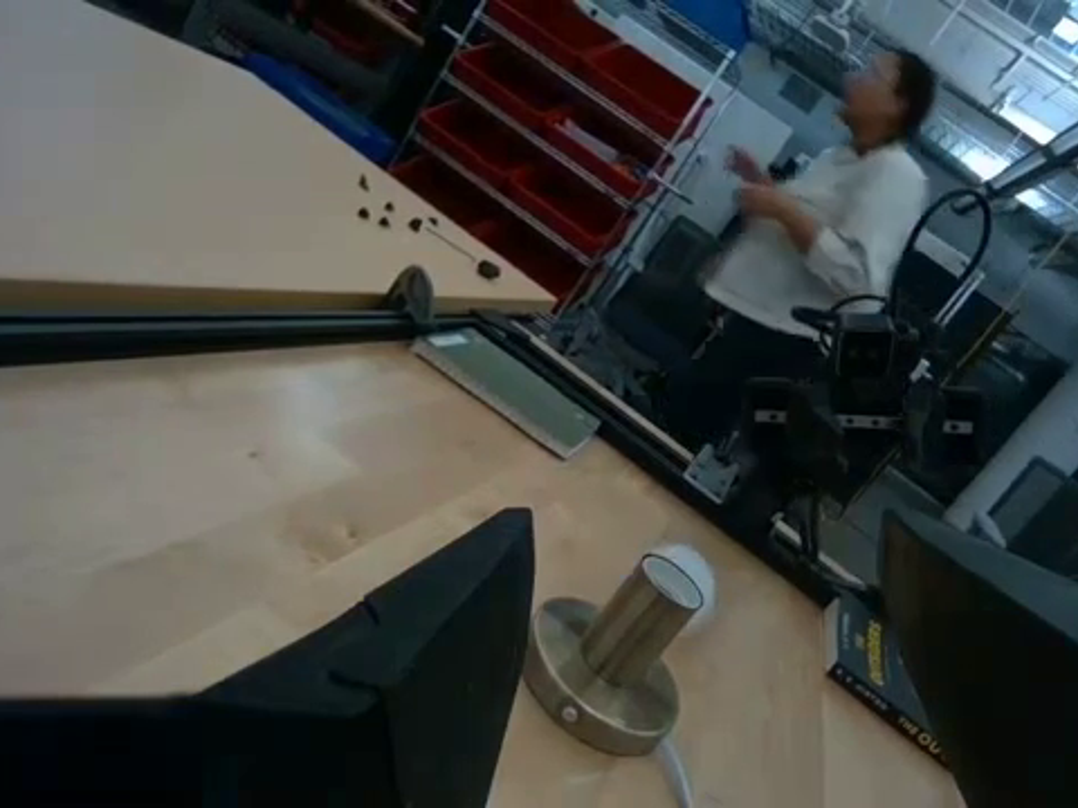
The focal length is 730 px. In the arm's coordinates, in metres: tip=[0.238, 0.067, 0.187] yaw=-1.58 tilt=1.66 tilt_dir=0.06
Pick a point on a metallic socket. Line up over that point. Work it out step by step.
Metallic socket: at (596, 672)
Where the gripper would land: below the image
Gap right in the image ≈ 0.076 m
Gap up in the image ≈ 0.241 m
Image right, in the arm's axes = (cos(yaw), sin(yaw)) = (cos(-1.58), sin(-1.58)) = (-0.009, -1.000)
Image up, in the arm's axes = (-sin(yaw), cos(yaw)) = (1.000, -0.009)
Move = gap right * image right + gap up * image up = 0.076 * (-0.009, -1.000) + 0.241 * (1.000, -0.009) = (0.240, -0.078) m
Target = tip + move = (0.238, 0.067) + (0.240, -0.078) = (0.478, -0.011) m
Distance to move = sqrt(0.240^2 + (-0.078)^2) = 0.252 m
Lined up before the move (within 0.02 m)? 0.252 >= 0.02, so no
